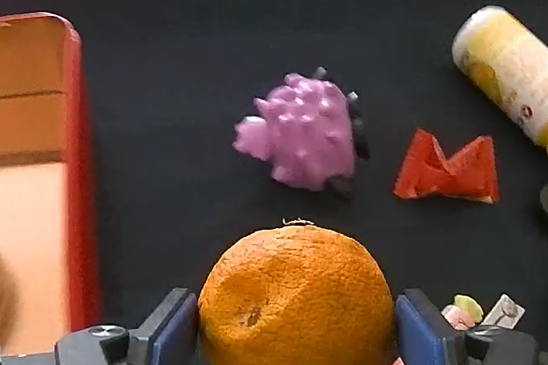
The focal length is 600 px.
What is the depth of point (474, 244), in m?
0.284
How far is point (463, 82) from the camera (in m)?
0.352
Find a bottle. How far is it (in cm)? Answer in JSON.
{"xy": [501, 56], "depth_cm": 31.9}
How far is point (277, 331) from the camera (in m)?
0.128
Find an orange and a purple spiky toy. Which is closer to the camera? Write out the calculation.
Orange: at (296, 305), depth: about 12.9 cm
Purple spiky toy: at (309, 132), depth: about 26.0 cm
Compare the depths: 12.9 < 26.0
Answer: orange
